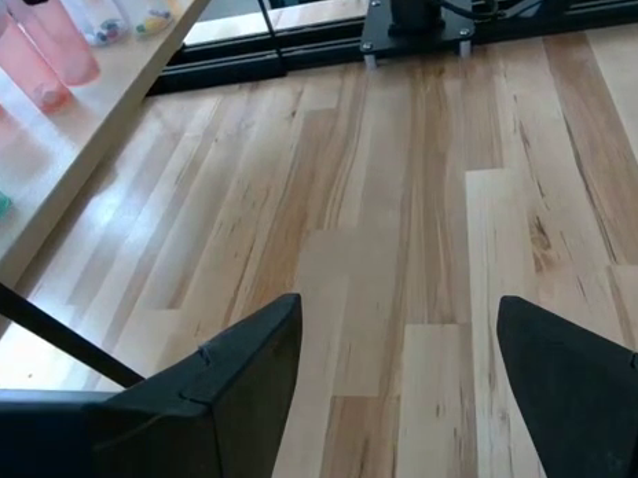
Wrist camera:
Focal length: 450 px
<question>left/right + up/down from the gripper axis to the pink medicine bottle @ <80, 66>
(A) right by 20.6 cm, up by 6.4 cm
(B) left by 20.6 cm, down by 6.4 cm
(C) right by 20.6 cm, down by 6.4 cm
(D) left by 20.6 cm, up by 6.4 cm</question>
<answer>D</answer>
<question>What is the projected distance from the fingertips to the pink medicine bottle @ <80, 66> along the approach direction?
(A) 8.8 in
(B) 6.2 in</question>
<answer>A</answer>
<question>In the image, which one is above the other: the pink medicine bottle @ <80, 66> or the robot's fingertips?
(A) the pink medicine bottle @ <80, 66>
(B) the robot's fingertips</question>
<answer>A</answer>
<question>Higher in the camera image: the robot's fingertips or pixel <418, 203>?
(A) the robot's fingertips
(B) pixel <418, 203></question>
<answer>B</answer>
